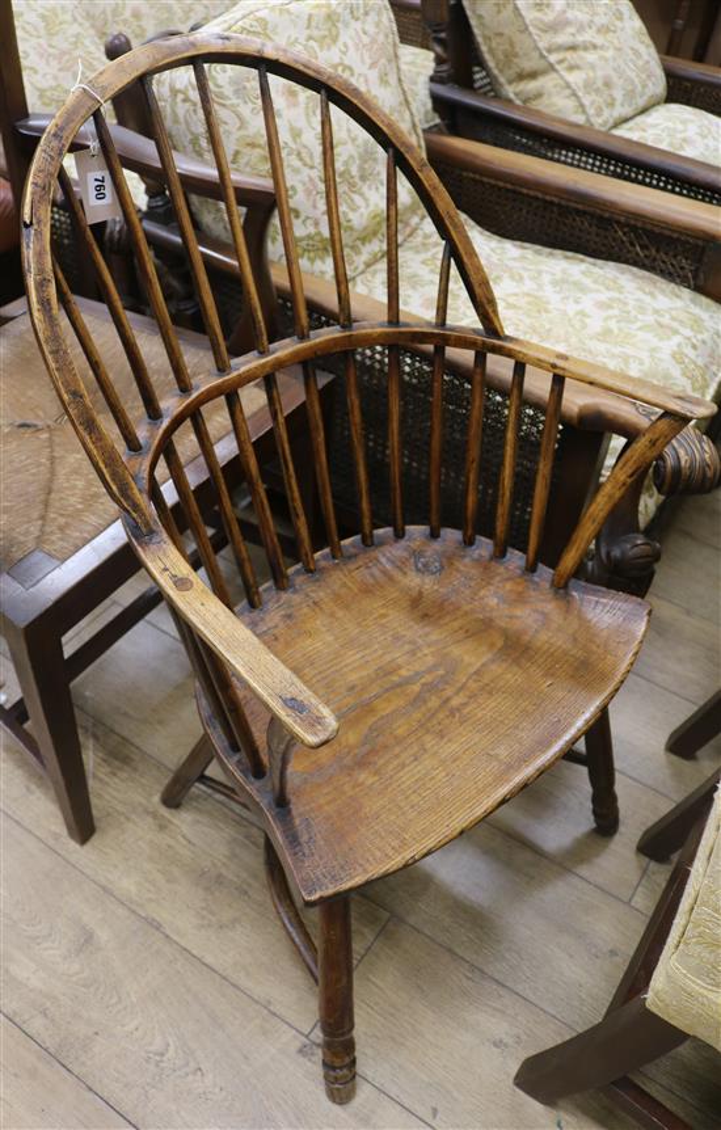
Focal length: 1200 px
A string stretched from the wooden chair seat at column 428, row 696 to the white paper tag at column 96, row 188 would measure 0.6m.
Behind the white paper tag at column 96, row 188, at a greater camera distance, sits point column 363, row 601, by 0.2m.
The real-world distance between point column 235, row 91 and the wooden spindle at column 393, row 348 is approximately 0.4m.
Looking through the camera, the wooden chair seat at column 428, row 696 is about 1.2m away.
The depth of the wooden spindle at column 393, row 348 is 1.3m.
